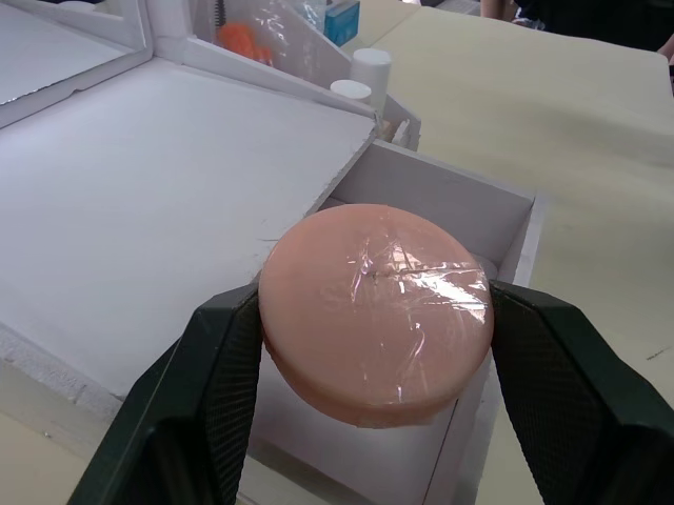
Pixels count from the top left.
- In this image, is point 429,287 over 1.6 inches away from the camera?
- Yes
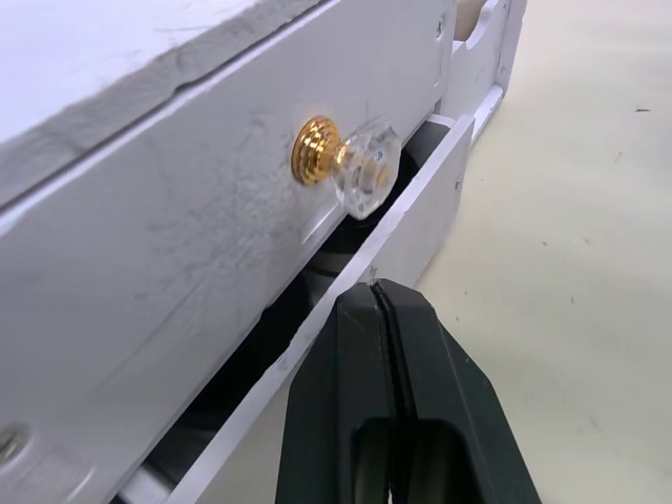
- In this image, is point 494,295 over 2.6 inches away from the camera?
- Yes
